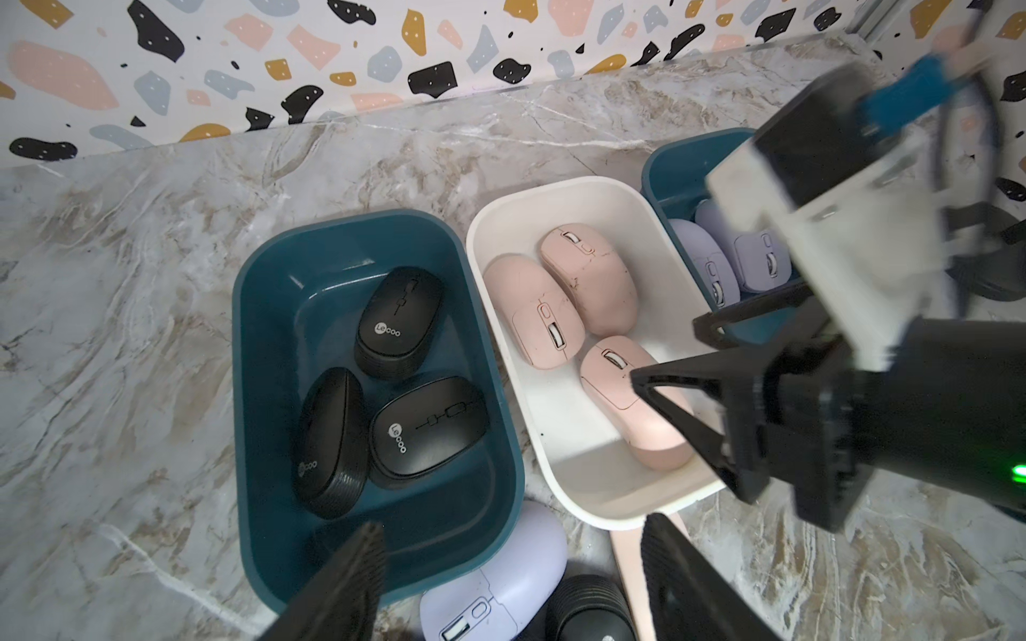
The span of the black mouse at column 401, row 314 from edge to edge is 57 millimeters.
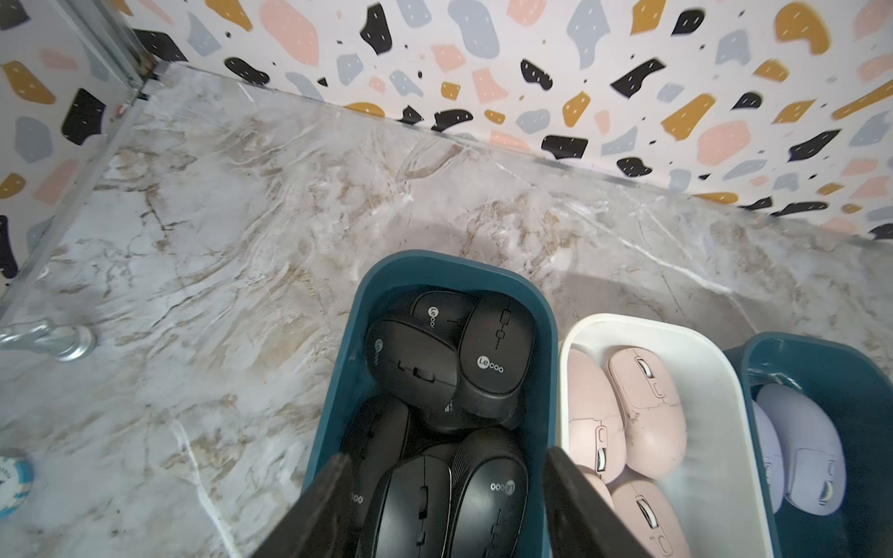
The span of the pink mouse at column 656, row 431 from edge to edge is 51 millimeters.
